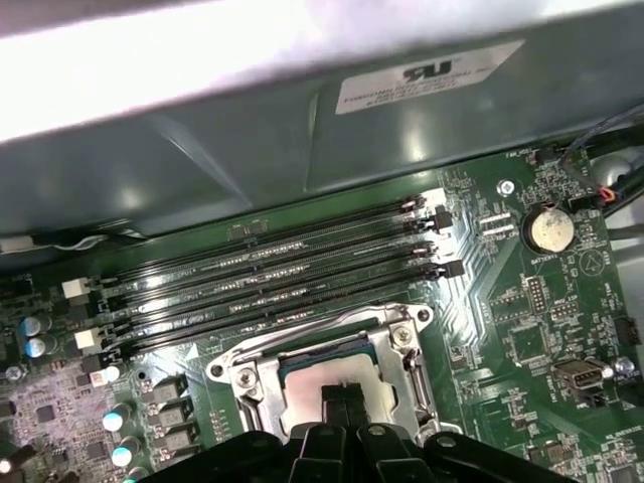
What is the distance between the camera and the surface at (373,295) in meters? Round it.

0.18 m.

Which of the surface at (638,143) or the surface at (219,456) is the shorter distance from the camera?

Going with the surface at (219,456).

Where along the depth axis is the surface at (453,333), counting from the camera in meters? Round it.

That's 0.18 m.

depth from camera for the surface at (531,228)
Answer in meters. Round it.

Maybe 0.18 m.

